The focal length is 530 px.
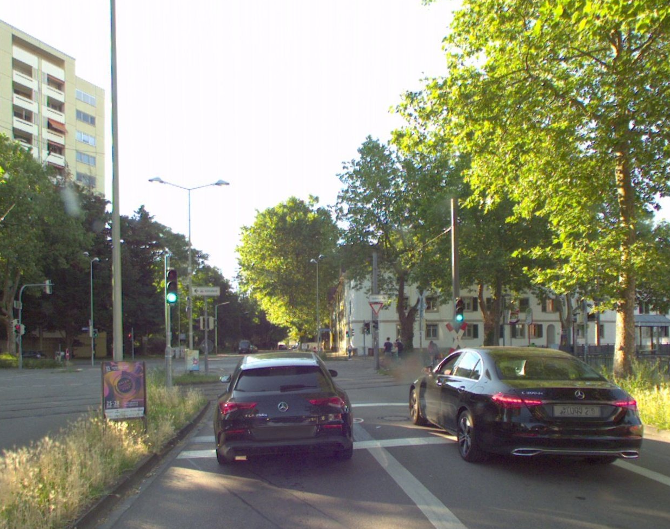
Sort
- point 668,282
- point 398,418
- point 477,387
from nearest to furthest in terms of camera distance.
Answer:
point 477,387 → point 398,418 → point 668,282

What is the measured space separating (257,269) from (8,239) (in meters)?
32.1

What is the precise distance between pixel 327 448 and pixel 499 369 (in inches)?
90.9

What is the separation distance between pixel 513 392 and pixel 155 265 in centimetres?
5935

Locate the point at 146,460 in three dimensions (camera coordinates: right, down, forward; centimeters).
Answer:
(-240, 242, 616)

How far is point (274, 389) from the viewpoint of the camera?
5986mm

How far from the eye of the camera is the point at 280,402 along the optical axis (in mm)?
5867

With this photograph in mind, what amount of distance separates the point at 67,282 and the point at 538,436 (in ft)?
195

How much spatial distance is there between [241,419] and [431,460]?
2504 millimetres

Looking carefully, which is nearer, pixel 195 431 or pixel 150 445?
pixel 150 445

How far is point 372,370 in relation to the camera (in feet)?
96.5

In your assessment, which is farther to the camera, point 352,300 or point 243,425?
point 352,300

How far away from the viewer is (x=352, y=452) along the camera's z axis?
6.43 meters

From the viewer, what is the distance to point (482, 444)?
6067 mm

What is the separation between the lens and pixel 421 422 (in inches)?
364

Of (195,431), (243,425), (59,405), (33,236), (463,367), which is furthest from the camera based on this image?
(33,236)

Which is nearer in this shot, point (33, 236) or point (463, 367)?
point (463, 367)

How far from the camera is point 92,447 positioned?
6202 millimetres

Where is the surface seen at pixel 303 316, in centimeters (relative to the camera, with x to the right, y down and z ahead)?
(-413, 637, 6439)

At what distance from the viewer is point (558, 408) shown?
5772mm

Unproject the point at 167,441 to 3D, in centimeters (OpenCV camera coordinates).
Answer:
(-253, 261, 741)

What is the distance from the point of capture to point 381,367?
31927mm

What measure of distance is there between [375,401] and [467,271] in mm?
25453
